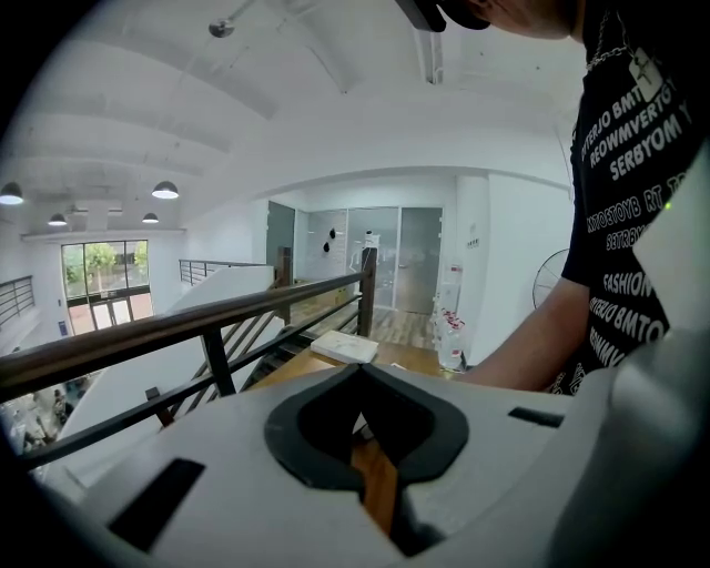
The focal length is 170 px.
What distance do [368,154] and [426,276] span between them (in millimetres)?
2814

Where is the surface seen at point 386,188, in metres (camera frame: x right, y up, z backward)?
(0.707, 2.280, -3.679)

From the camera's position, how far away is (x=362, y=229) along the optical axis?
409.6 cm

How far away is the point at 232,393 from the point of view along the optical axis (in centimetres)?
45.6

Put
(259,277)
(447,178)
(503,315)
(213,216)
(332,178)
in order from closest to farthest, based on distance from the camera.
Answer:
(503,315), (332,178), (259,277), (447,178), (213,216)

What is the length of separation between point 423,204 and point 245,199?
12.268 ft

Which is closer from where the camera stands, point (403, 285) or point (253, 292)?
point (253, 292)

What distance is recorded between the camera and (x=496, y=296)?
148.3cm

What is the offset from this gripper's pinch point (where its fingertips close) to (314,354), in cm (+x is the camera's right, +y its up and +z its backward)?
(-20.6, -27.9, -62.7)

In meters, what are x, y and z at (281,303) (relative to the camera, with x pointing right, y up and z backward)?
(-0.323, -0.086, -0.680)

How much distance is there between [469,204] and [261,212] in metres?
3.934

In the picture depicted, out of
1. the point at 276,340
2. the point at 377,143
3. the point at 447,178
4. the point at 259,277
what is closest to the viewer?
the point at 276,340

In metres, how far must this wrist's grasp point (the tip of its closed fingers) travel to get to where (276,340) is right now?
0.738

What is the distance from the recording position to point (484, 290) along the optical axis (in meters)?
1.542

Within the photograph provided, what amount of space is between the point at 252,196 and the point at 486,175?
11.881 ft

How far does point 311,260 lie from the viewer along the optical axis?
4723 millimetres

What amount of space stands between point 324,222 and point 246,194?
7.099ft

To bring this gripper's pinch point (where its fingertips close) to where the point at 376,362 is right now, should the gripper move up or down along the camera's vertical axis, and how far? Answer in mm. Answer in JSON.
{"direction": "down", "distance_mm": 296}

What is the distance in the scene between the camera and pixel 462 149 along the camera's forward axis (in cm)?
136.3

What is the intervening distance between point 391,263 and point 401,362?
340.9cm

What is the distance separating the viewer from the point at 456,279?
2.630 meters

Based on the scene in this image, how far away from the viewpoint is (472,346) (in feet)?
5.377

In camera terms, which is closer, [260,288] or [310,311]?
[260,288]

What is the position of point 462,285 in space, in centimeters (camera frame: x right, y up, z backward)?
(171.8, -4.0, -249.7)

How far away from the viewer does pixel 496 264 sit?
1449 mm

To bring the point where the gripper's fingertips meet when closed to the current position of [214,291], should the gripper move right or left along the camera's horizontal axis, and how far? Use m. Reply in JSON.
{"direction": "left", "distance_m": 1.702}

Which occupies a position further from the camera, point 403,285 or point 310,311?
point 403,285
